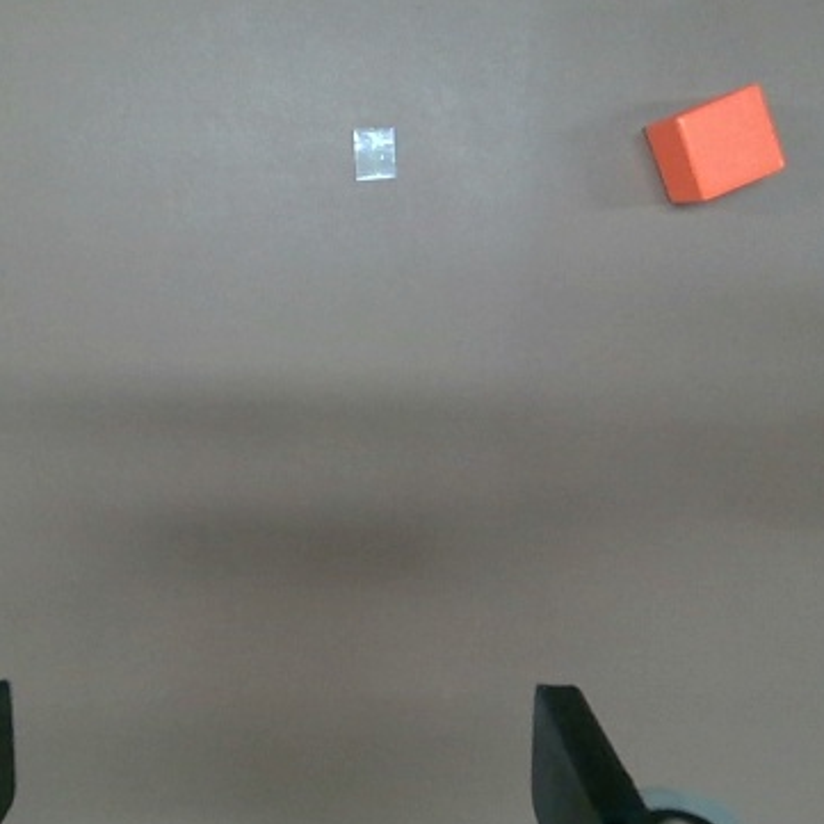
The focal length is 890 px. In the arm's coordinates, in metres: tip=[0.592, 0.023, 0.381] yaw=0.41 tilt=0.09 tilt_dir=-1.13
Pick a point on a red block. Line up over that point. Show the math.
Red block: pixel (717, 144)
Going straight down, the gripper lands at: (312, 364)
Gap right in the picture ≈ 0.227 m
Gap up in the picture ≈ 0.124 m
Picture right, in the arm's axes = (cos(yaw), sin(yaw)) = (cos(0.41), sin(0.41)) = (0.917, 0.399)
Picture up, in the arm's axes = (-sin(yaw), cos(yaw)) = (-0.399, 0.917)
Move = gap right × picture right + gap up × picture up = 0.227 × (0.917, 0.399) + 0.124 × (-0.399, 0.917) = (0.159, 0.204) m
Target = tip + move = (0.592, 0.023) + (0.159, 0.204) = (0.751, 0.227) m
Distance to move = √(0.159² + 0.204²) = 0.259 m
Lined up before moving (within 0.02 m)? 0.259 ≥ 0.02, so no
